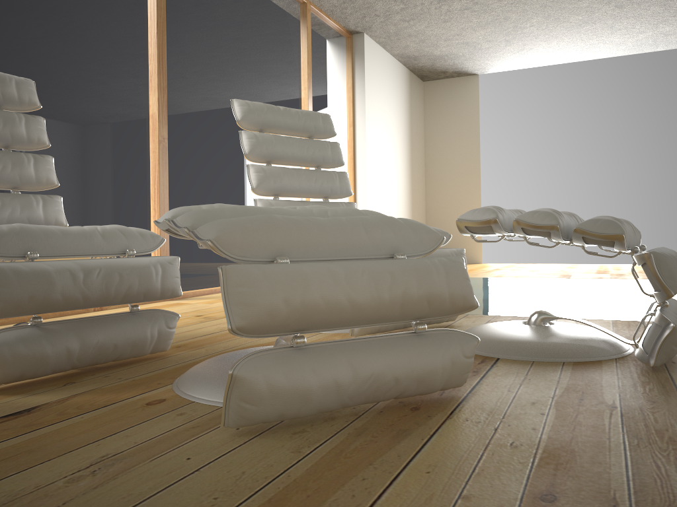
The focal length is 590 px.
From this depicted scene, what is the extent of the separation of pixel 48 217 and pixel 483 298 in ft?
7.30

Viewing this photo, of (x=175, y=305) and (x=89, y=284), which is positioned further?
(x=175, y=305)

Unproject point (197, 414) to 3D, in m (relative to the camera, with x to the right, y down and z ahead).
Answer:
(-0.28, 0.35, 1.16)

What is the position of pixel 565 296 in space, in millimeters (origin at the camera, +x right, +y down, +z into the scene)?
(1289, 342, 3327)

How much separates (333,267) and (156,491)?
0.48 metres

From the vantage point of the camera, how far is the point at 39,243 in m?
1.48

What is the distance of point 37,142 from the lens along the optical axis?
2.13 meters

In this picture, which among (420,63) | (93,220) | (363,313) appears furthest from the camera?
(420,63)

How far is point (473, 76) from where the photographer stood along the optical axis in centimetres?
760

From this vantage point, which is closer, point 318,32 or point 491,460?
point 491,460

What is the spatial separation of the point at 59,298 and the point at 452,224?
263 inches

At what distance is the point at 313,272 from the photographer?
107 centimetres

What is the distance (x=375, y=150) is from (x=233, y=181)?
2441 millimetres

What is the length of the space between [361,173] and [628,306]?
3.53m

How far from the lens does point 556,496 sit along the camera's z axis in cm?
77

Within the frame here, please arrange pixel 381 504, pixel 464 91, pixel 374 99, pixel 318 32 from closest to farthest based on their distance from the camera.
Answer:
1. pixel 381 504
2. pixel 318 32
3. pixel 374 99
4. pixel 464 91

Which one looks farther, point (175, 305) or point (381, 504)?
point (175, 305)

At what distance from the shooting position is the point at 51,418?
3.77ft

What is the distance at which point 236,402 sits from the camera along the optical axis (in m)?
1.00

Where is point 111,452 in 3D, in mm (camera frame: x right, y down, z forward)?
(-371, 355, 958)

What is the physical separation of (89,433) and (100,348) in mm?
512

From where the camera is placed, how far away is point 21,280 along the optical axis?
1.35 metres

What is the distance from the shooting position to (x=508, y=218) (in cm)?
175
